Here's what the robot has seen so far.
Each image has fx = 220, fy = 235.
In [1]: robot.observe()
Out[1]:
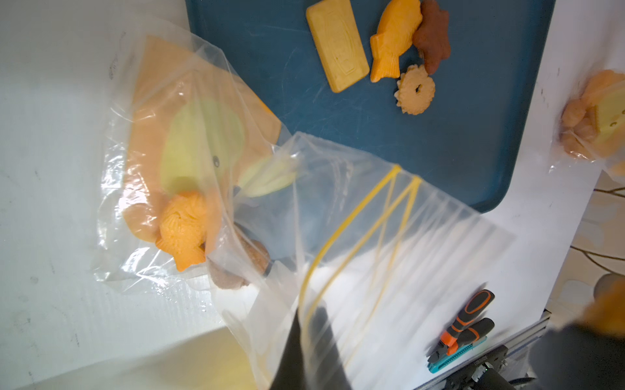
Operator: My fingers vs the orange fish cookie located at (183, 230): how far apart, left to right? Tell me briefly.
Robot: 0.090 m left, approximately.
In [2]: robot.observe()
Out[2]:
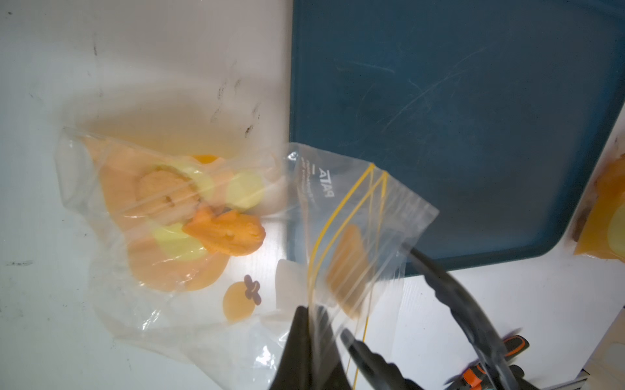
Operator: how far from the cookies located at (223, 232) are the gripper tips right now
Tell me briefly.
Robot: 0.097 m in a straight line.
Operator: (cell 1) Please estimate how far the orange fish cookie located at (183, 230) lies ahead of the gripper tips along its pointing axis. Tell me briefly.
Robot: Something like 0.063 m.
